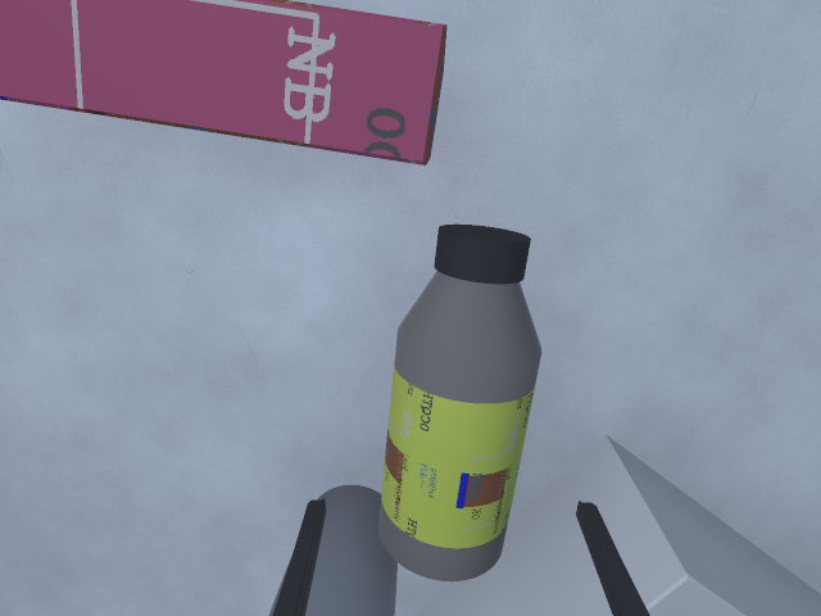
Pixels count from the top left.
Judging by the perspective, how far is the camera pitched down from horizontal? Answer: around 72°
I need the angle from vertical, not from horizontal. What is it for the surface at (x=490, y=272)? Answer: around 82°
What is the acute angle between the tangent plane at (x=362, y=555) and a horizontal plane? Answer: around 88°
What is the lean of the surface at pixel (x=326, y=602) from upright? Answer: around 0°
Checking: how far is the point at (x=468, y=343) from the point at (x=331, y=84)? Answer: around 81 mm
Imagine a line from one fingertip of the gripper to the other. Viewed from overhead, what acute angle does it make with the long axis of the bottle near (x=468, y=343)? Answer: around 85°
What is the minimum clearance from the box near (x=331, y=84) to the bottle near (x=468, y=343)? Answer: around 21 mm
